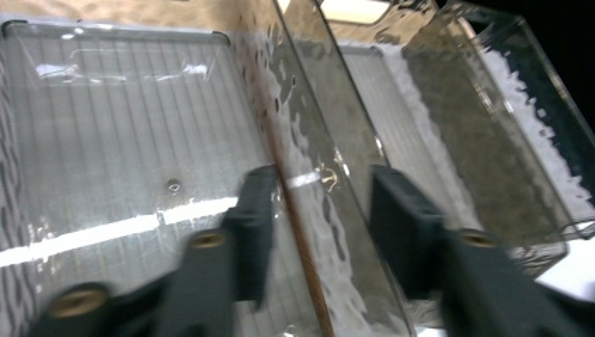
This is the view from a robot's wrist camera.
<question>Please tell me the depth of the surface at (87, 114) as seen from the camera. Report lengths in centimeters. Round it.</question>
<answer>19 centimeters.</answer>
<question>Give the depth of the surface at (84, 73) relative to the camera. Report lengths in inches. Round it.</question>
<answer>8 inches.</answer>
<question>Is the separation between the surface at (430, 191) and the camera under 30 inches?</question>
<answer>Yes.</answer>
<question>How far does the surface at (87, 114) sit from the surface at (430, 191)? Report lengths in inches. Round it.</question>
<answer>12 inches.</answer>
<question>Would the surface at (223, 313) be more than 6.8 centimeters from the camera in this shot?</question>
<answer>No.</answer>
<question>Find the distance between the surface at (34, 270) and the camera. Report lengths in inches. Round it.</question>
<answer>6 inches.</answer>
